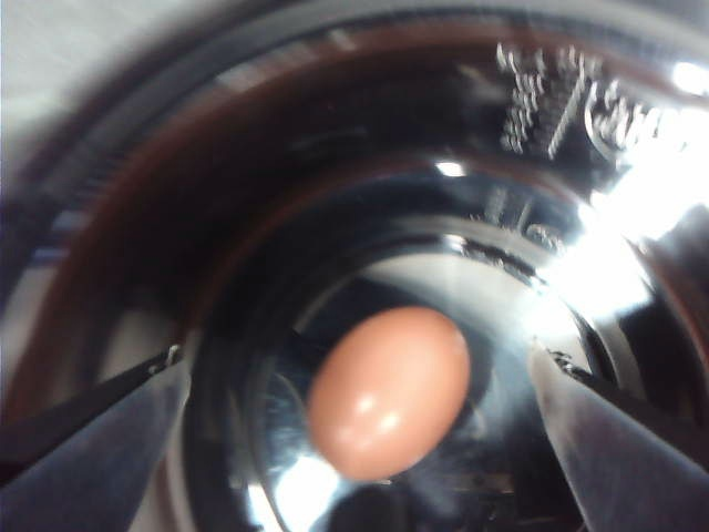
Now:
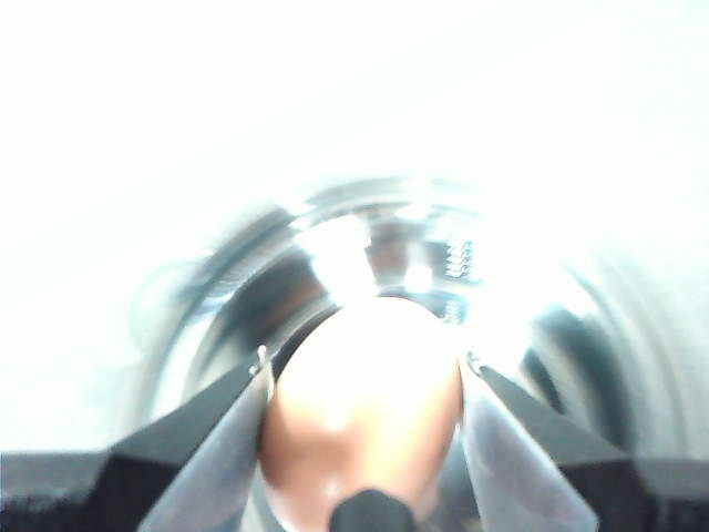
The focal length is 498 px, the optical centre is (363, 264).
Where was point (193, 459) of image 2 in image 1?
on the gripper
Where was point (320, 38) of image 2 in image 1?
out of view
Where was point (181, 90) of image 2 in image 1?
out of view
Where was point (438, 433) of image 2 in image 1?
moved
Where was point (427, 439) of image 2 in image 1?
moved
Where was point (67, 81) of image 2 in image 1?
out of view
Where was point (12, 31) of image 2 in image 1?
out of view
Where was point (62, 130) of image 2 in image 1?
out of view
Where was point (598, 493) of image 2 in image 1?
on the gripper
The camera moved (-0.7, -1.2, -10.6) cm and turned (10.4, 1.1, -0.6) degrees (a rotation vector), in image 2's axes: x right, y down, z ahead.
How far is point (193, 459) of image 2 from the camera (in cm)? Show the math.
Same point in image 1: it moves with the camera, so can't triangulate
Estimated depth ≈ 9.1 cm
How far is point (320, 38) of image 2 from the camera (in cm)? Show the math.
Same point in image 1: out of view, so can't triangulate
Estimated depth ≈ 50.4 cm
